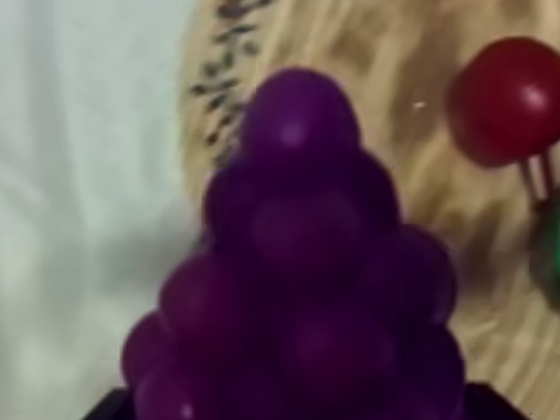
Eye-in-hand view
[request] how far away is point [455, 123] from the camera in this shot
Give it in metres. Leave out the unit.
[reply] 0.285
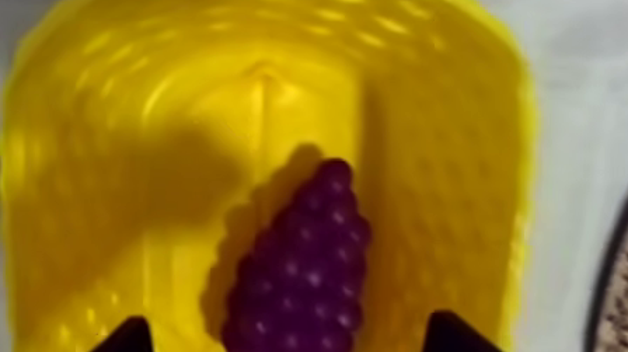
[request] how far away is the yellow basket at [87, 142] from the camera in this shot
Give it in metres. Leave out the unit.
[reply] 0.211
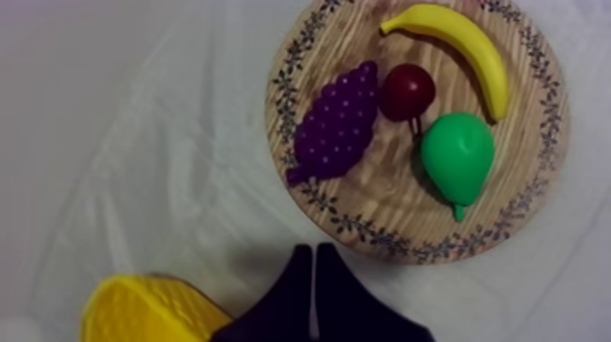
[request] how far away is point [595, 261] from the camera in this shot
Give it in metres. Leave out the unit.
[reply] 0.271
